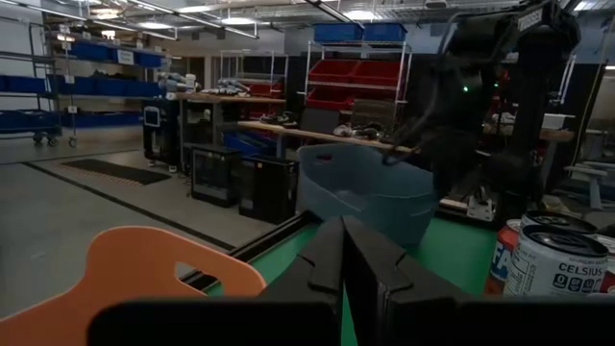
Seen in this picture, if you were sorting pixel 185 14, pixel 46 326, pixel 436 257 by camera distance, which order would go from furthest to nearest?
pixel 185 14
pixel 436 257
pixel 46 326

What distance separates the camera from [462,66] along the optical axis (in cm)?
39.5

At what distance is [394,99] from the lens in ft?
11.091

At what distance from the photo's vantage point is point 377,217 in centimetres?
53.1

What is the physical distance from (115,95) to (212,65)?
155.4cm

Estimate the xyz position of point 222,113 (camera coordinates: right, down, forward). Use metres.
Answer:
(-0.996, -0.712, 3.550)

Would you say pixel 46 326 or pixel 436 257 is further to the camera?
pixel 436 257

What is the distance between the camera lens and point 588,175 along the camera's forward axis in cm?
253.2

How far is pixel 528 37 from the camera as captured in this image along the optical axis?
22.53 inches

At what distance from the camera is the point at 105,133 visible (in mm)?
4694

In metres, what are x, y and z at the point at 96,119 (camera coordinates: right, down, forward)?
(-3.100, -0.823, 4.485)

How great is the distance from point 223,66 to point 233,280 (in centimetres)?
538.5

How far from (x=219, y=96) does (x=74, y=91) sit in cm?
218.9

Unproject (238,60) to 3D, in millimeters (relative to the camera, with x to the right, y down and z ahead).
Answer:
(-1143, -1873, 5003)

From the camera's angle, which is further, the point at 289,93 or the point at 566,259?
the point at 289,93

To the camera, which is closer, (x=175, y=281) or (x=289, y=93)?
(x=175, y=281)

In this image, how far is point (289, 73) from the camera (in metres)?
4.391

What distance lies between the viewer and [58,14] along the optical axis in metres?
4.427

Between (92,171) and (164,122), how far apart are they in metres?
1.016

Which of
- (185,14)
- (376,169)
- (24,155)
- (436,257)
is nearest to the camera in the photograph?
(436,257)

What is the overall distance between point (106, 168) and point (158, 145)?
0.666 m

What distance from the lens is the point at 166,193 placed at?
3.135 metres

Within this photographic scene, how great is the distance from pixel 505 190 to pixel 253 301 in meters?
0.749
